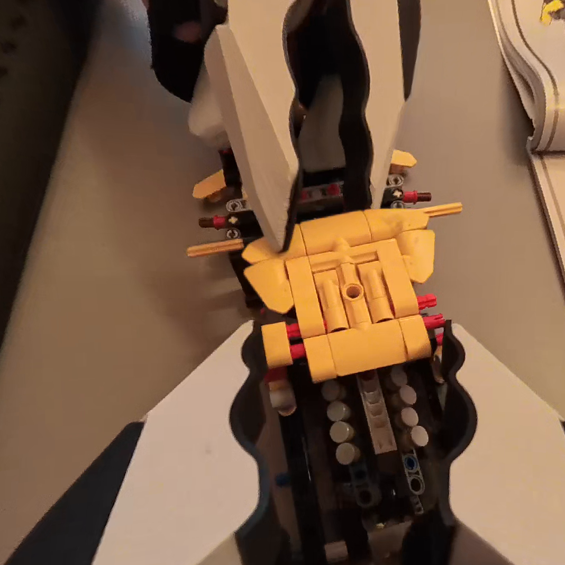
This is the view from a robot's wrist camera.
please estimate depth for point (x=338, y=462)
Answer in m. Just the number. 0.14
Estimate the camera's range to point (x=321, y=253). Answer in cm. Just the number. 15
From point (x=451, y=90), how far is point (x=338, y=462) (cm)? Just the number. 26
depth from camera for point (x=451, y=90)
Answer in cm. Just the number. 29
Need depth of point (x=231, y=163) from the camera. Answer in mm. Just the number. 238
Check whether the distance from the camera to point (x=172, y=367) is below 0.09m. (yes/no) no
